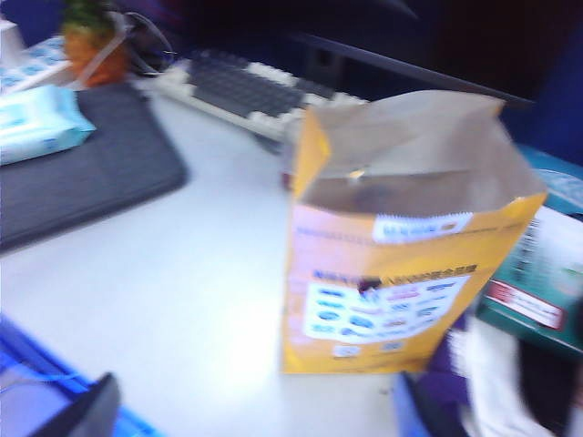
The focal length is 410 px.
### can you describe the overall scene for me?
it's a slightly blurry view of a cluttered white desk with an open paper bag standing on it. a keyboard sits toward the back, with a dark mat and a soft packet on the left. more items are piled up along the right side.

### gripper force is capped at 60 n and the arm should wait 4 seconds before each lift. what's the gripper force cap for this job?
the gripper force is capped at 60 n.

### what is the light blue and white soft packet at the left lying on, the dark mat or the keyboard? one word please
mat

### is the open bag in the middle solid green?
no, the open bag is yellow-orange with a white label area on it.

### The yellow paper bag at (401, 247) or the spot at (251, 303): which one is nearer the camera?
The yellow paper bag at (401, 247).

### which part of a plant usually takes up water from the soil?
the roots

